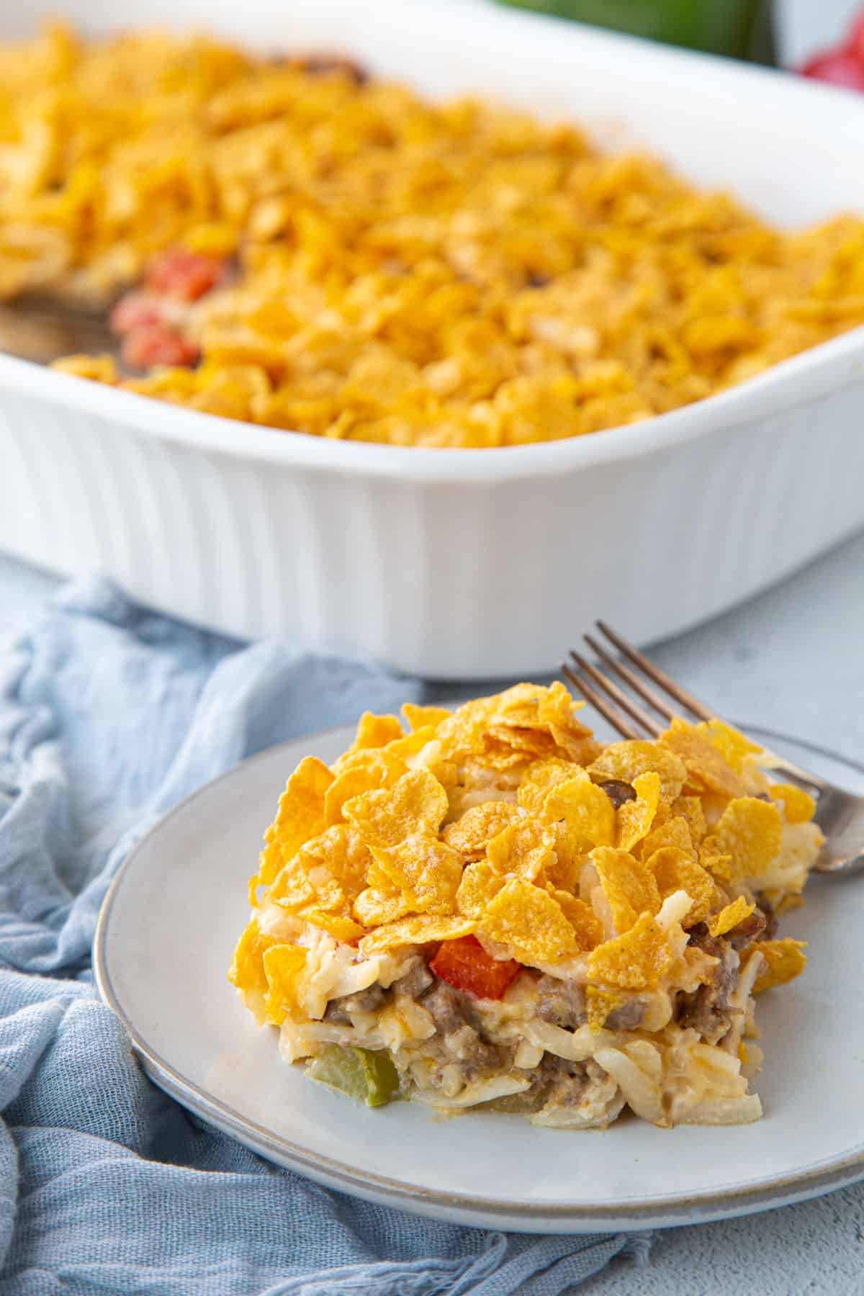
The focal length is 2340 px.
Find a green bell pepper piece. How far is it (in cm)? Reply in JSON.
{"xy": [356, 1073], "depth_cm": 36.3}
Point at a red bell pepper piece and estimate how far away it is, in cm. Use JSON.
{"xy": [473, 968], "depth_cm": 36.0}
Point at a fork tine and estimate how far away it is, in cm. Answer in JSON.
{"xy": [656, 674], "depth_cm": 45.2}
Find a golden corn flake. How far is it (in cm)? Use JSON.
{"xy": [296, 816], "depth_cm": 38.8}
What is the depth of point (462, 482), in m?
0.46
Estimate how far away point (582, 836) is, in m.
0.38
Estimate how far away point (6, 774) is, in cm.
47.3
